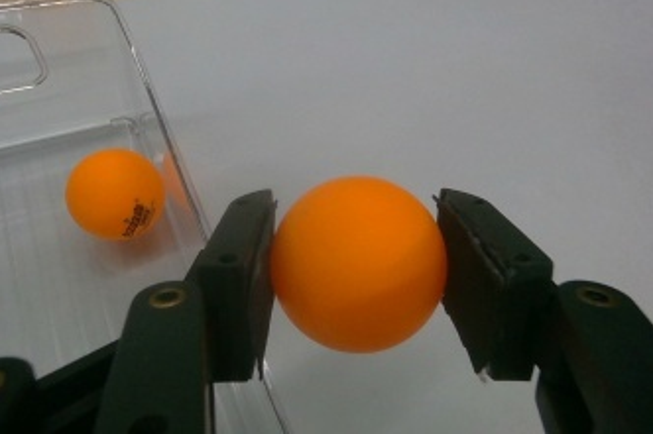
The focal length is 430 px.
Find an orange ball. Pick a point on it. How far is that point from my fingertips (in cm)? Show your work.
Where the fingertips would meet: pixel (351, 226), depth ≈ 11.4 cm
Orange ball: pixel (113, 185), depth ≈ 17.3 cm
Ahead = object depth - fingertip depth = 17.3 - 11.4 = 5.9 cm
Right of the fingertips ≈ -9.2 cm
Down from the fingertips ≈ -1.3 cm
Straight-line distance = √(ahead² + right² + down²) = √(5.9² + (-9.2)² + (-1.3)²) = 11.0 cm
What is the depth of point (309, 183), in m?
0.24
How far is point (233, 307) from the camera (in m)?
0.07
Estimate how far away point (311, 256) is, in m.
0.08
